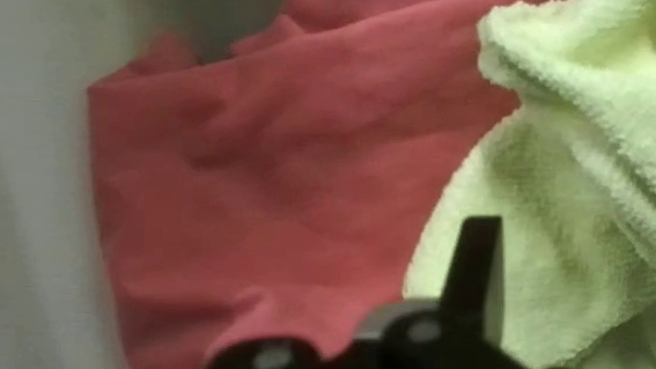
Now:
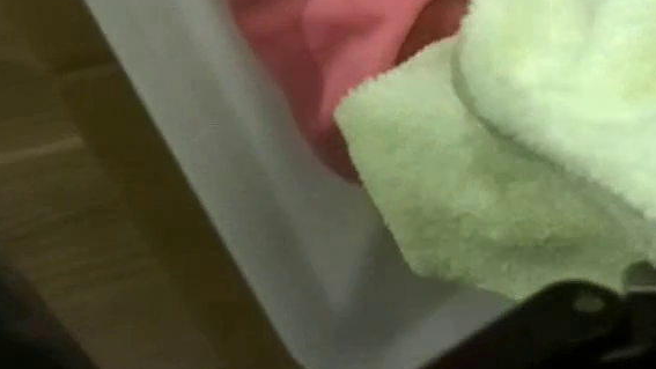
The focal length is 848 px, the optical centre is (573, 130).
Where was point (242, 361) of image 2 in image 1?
out of view
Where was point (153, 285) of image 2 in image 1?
out of view
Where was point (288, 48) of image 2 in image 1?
out of view
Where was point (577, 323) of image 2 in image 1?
on the gripper
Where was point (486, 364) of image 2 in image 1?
on the gripper
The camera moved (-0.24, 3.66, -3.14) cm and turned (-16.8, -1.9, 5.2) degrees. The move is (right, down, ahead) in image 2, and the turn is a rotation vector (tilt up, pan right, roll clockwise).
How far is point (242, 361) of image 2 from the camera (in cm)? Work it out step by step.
Match in image 1: out of view, so can't triangulate
Estimated depth: about 46.2 cm
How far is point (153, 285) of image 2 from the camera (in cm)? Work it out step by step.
Match in image 1: out of view, so can't triangulate
Estimated depth: about 77.3 cm
